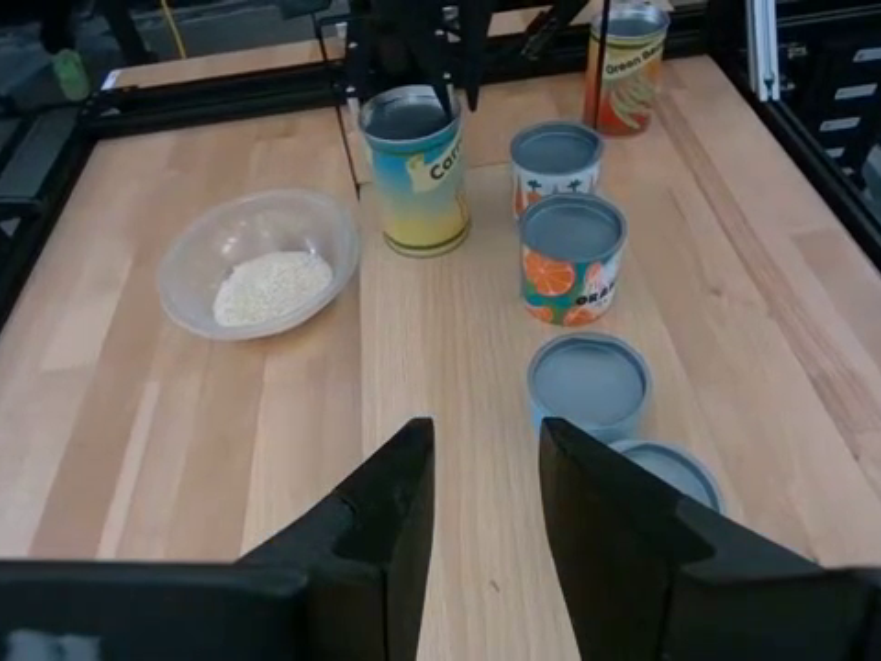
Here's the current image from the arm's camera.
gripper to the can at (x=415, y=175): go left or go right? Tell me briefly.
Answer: Hmm, left.
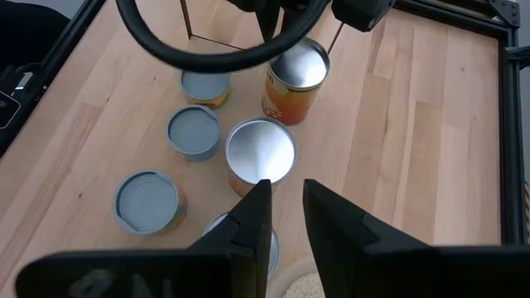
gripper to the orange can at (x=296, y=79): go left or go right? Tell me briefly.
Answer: Hmm, right.
